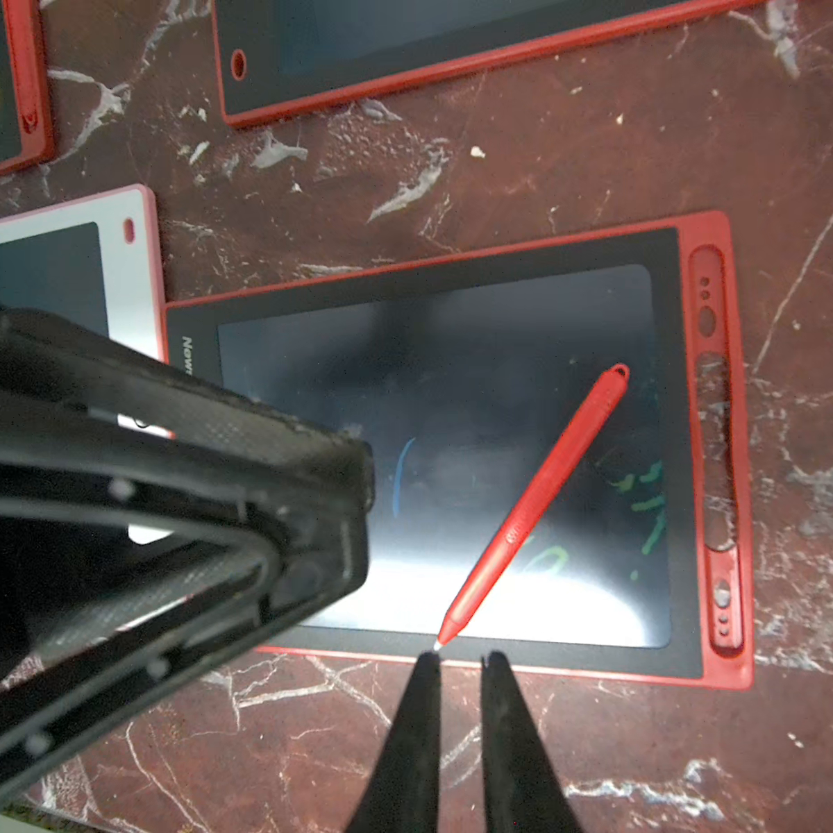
**Tell me how to nudge the arm so it's aiming right at the red writing tablet seen at (448, 357).
(a) left by 0 centimeters / down by 3 centimeters
(b) left by 0 centimeters / up by 3 centimeters**
(b) left by 0 centimeters / up by 3 centimeters

